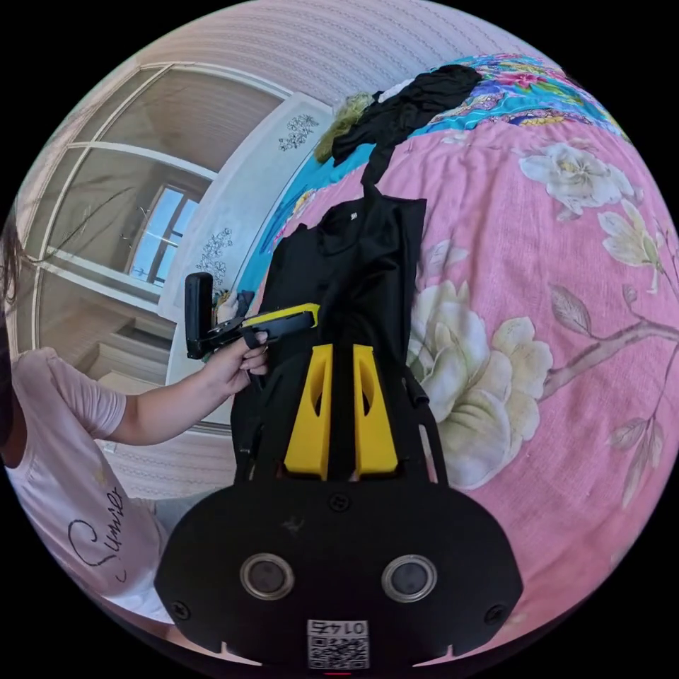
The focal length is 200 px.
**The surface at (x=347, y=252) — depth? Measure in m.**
0.310 m.

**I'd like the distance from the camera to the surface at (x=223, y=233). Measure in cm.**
107.7 cm.

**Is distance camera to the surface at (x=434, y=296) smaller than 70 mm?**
No.

